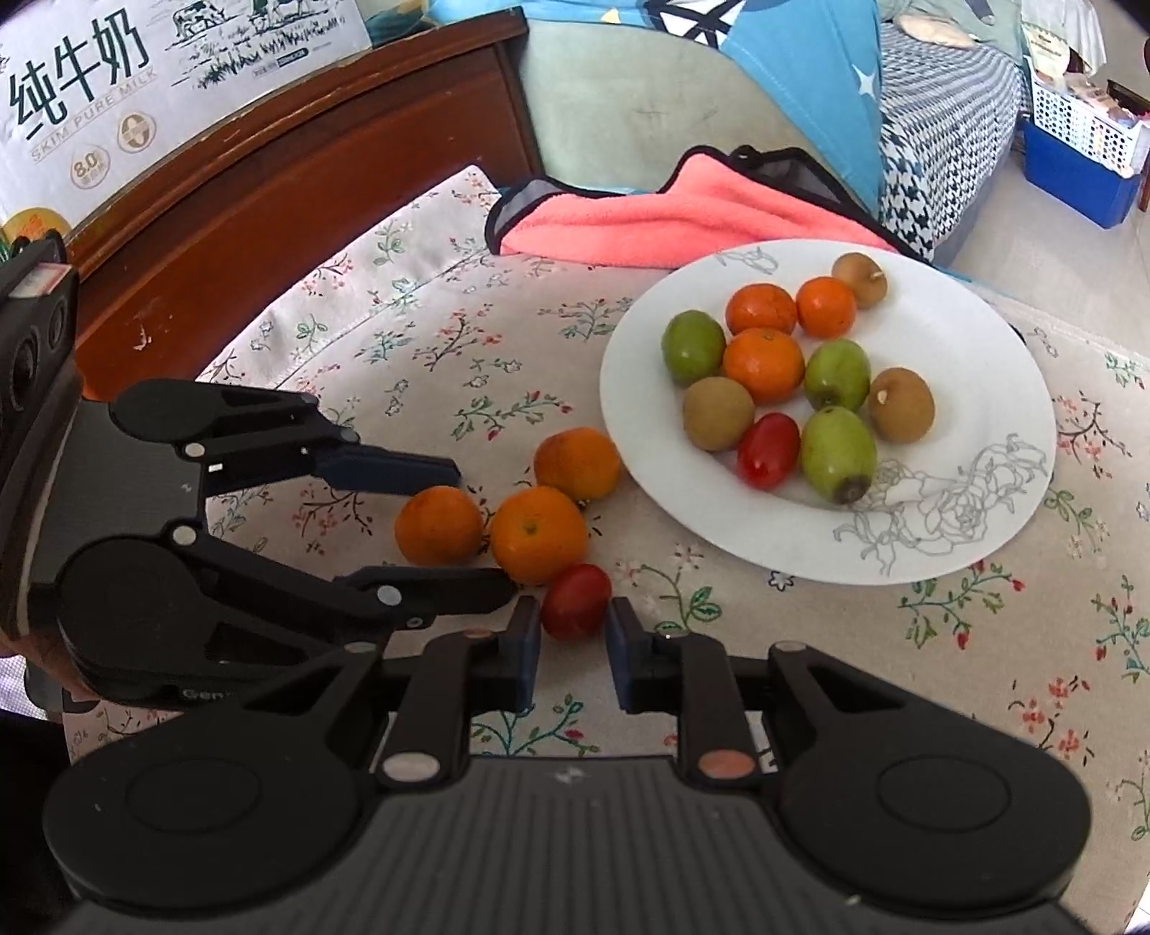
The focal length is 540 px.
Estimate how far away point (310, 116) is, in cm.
27.6
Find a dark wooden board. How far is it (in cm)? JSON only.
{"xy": [287, 166], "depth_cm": 29.5}
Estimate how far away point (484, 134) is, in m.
0.397
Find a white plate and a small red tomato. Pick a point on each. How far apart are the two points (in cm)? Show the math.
White plate: at (934, 518), depth ≈ 15.0 cm
Small red tomato: at (575, 600), depth ≈ 16.0 cm
Difference in the image plane ≈ 12.4 cm
Depth difference = 16.0 − 15.0 = 1.0 cm
Straight-line distance = √(difference in the image plane² + depth difference²) = √(12.4² + 1.0²) = 12.4 cm
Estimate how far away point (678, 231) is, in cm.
28.7
